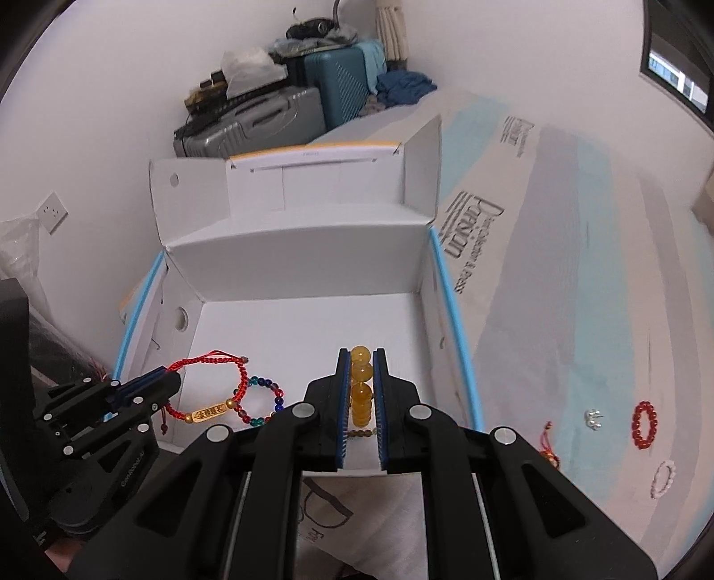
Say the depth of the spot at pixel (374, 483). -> 9.3 in
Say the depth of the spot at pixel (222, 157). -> 22.4 in
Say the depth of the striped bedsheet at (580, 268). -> 15.5 in
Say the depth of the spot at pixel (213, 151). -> 21.3 in
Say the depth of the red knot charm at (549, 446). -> 9.2 in
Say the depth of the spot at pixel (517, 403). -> 10.7 in
